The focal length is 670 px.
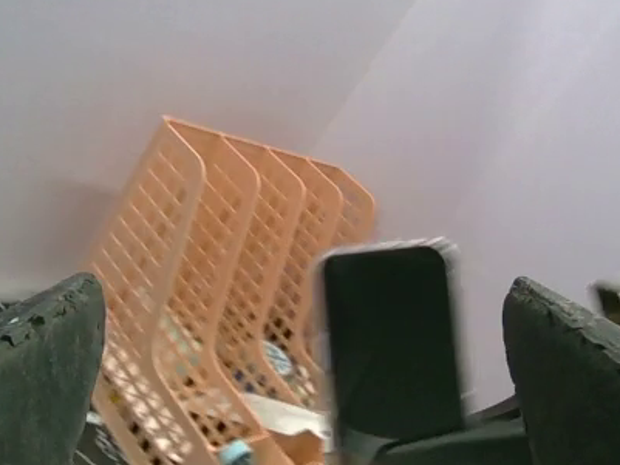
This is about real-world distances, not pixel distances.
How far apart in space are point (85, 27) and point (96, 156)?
15.6 centimetres

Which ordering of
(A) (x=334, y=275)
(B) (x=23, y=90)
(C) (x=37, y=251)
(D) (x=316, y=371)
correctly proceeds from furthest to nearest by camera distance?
(D) (x=316, y=371)
(C) (x=37, y=251)
(B) (x=23, y=90)
(A) (x=334, y=275)

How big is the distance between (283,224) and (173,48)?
22.9 centimetres

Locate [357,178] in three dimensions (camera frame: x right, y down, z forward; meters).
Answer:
(0.067, -0.076, 0.932)

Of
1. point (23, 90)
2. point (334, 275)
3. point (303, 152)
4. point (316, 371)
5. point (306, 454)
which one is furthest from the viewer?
point (303, 152)

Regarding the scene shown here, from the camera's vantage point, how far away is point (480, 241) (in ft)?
2.708

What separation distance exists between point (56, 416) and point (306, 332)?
74.2cm

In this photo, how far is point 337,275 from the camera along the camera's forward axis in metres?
0.338

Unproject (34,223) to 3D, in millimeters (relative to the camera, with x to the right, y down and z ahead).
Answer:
(-302, -10, 733)

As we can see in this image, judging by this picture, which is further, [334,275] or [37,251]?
[37,251]

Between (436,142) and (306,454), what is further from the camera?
(436,142)

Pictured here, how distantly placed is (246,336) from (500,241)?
32.5 cm

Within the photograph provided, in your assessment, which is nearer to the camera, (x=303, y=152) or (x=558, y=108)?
(x=558, y=108)

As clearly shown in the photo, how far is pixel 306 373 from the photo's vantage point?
83.8cm

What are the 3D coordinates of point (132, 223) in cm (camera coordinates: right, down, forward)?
(-18.1, -1.0, 68.1)

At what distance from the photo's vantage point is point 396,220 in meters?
0.894

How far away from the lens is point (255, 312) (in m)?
0.782

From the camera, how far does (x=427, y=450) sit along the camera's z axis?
0.334 m

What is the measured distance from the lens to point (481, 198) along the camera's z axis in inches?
32.59

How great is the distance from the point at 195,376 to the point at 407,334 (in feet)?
1.412

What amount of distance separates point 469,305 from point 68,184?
492 mm

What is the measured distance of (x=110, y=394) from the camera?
2.214ft

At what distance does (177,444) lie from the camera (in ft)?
2.029
